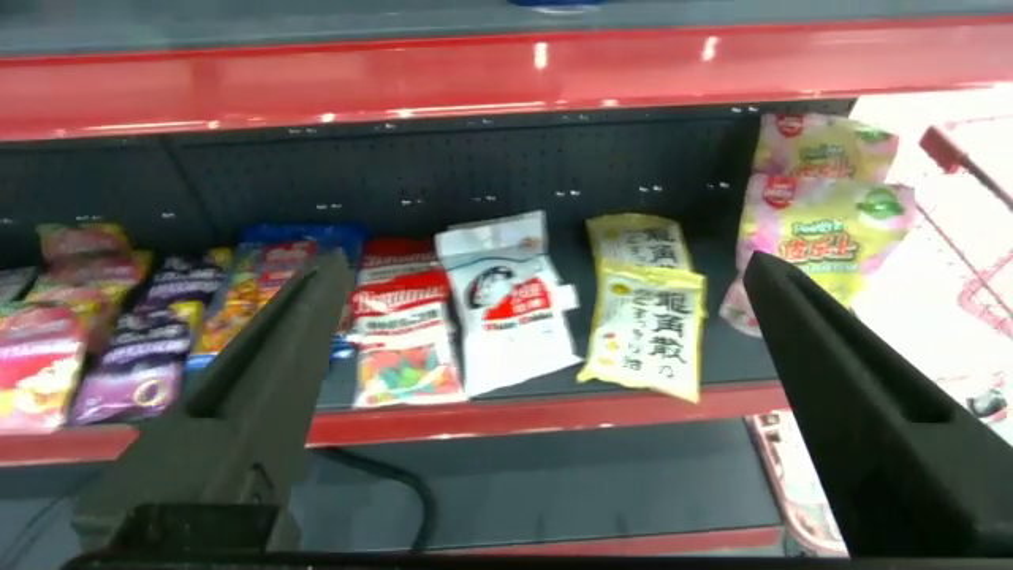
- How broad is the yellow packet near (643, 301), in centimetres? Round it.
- 13 cm.
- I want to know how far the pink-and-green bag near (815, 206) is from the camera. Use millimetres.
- 558 mm.
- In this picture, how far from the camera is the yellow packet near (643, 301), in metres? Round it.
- 0.66 m.
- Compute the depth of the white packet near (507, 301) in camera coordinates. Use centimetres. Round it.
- 64 cm.
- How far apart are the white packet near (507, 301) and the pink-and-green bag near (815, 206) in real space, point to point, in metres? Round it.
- 0.36 m.
